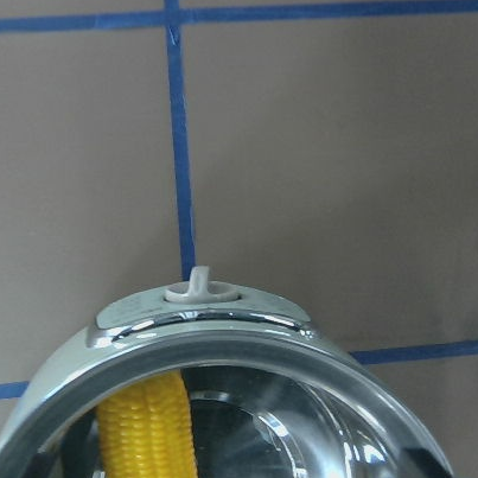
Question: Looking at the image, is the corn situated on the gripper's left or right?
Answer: left

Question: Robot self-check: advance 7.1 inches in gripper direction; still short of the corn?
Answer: no

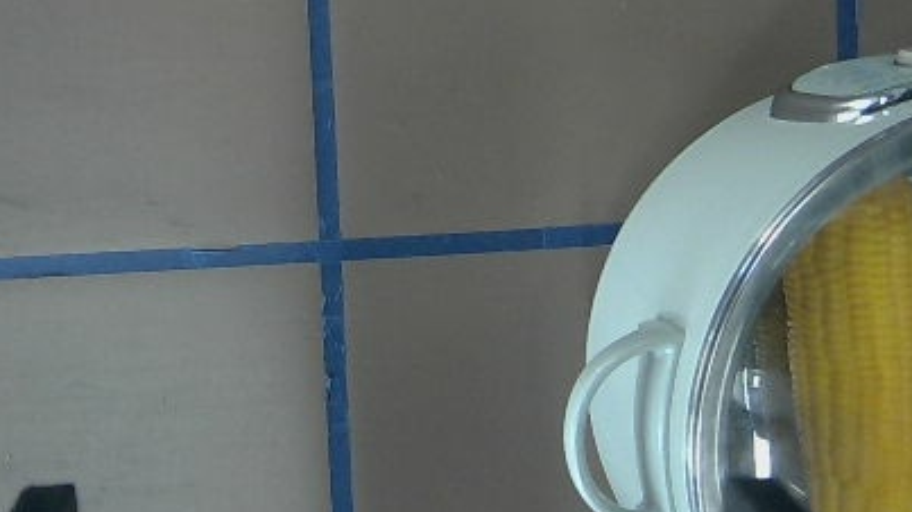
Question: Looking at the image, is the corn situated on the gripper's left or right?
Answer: right

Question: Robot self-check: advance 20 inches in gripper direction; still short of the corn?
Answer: no

